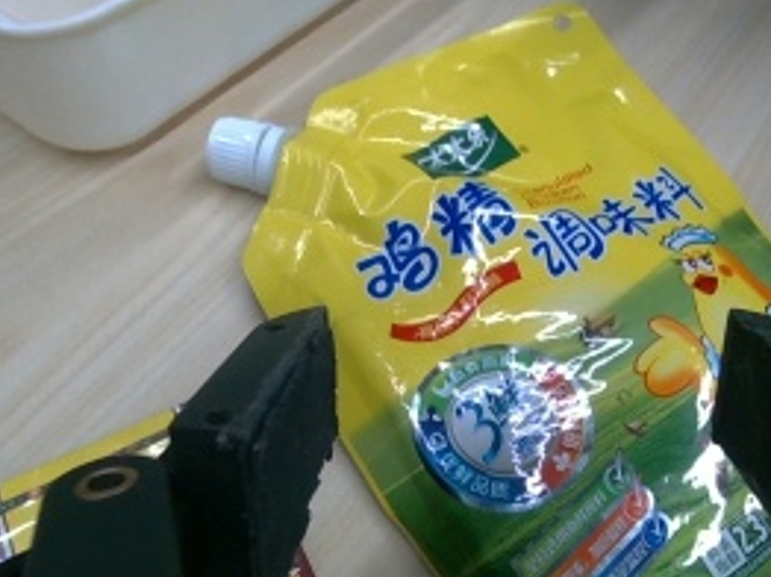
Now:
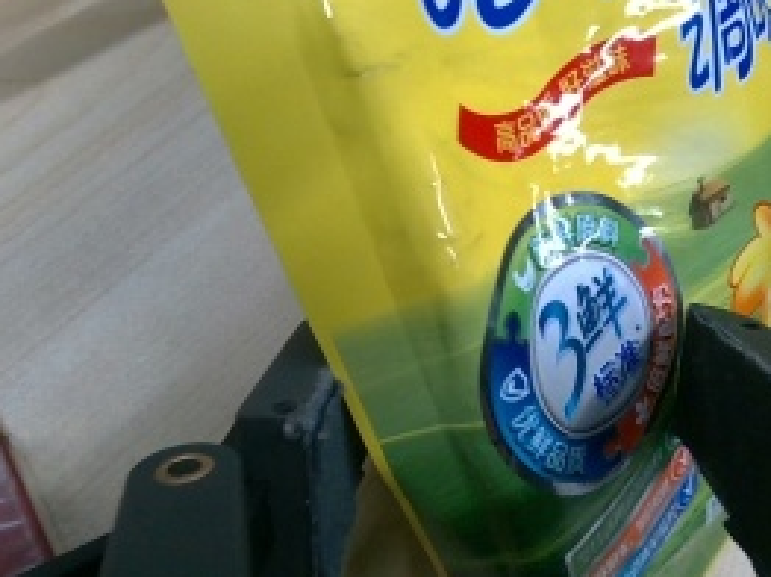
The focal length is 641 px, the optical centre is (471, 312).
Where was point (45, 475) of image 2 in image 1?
hidden
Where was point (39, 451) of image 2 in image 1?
hidden
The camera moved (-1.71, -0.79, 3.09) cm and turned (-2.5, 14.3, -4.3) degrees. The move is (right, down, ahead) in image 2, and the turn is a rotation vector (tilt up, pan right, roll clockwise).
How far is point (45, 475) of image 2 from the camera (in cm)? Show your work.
In image 1: hidden, so can't triangulate
Depth by eye ≈ 11.2 cm
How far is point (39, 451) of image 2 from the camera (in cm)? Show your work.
In image 1: hidden, so can't triangulate
Depth by eye ≈ 11.3 cm
